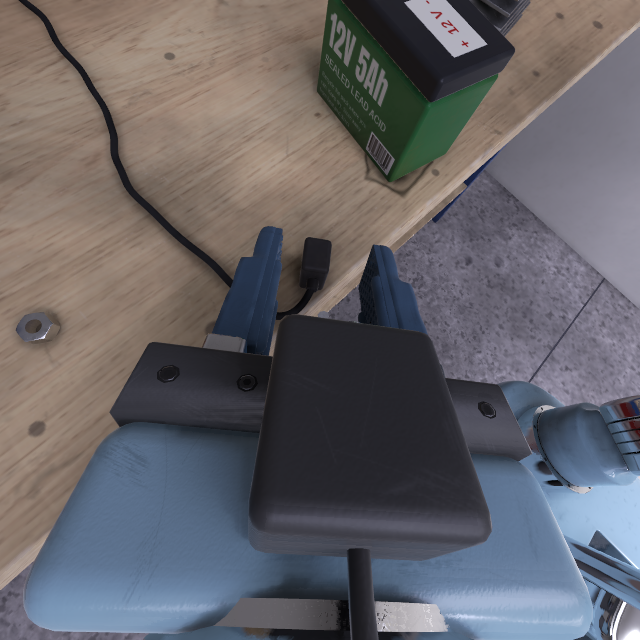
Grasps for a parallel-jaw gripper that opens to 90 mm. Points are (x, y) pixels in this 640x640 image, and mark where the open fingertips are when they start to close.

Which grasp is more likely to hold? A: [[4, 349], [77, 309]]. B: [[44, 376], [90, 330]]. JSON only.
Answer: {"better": "A", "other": "misses"}

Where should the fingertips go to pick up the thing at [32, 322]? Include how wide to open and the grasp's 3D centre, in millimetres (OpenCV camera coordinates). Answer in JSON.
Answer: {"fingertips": [[22, 360], [61, 298]], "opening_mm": 42, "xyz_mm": [-171, 5, 180]}

